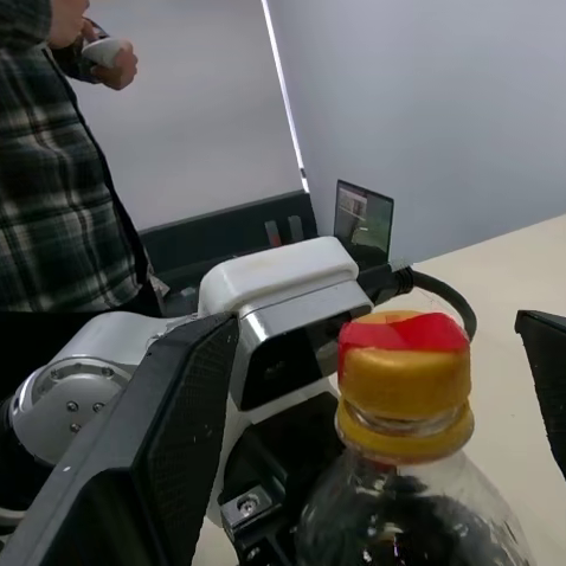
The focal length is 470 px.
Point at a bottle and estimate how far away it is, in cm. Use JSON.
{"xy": [402, 501], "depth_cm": 9.9}
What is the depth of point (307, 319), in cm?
12.2
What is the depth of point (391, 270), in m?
0.172
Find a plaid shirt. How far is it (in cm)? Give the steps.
Location: (49, 240)
Opposite edges: (53, 52), (53, 310)
Size in the image = 310 - 52 = 258 px
Real size ~ 41.0 cm
Distance = focal length * real size / size in the image = 470 * 41.0 / 258 = 74.7 cm
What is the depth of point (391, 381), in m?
0.085
